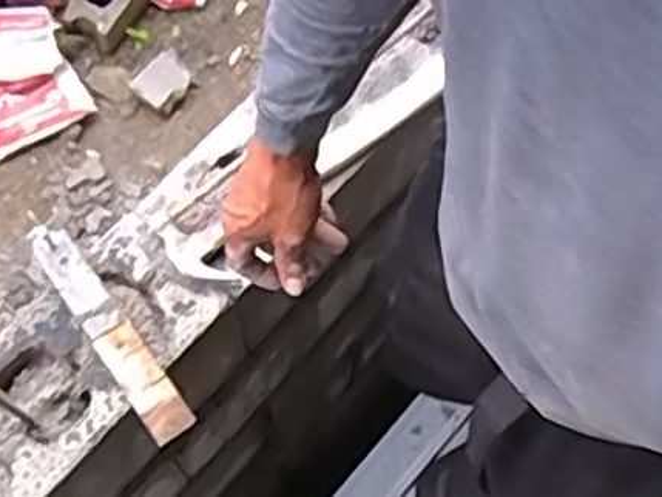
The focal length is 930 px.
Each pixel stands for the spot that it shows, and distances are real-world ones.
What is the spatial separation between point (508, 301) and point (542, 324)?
1.12 inches

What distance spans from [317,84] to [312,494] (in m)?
1.488

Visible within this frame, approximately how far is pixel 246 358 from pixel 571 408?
69.7cm

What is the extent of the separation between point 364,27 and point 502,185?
0.180 metres

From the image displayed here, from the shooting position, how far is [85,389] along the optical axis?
940mm

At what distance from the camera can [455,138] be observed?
48.4 cm

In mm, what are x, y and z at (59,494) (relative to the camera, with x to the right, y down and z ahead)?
(-268, 243, 909)

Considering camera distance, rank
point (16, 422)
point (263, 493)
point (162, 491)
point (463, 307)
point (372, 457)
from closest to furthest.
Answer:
point (463, 307), point (16, 422), point (162, 491), point (372, 457), point (263, 493)

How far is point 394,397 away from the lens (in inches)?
79.43

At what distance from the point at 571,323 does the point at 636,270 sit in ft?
0.238

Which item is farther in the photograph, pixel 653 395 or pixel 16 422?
pixel 16 422

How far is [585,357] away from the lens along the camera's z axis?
0.457m

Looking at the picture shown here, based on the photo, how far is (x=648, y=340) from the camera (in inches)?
15.80

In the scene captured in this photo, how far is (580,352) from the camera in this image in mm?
459

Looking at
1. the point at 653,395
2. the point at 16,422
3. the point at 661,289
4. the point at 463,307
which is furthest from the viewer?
the point at 16,422

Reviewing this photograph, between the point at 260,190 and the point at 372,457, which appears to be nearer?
the point at 260,190

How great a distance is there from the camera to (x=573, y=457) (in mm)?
586

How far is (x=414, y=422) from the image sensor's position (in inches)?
57.33

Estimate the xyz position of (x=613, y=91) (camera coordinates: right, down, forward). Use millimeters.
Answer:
(102, -57, 340)

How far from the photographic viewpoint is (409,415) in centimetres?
146.2

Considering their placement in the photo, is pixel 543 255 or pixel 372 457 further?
pixel 372 457

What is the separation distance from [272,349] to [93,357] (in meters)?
0.328

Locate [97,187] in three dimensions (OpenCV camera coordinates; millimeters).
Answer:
(-706, -185, 2792)
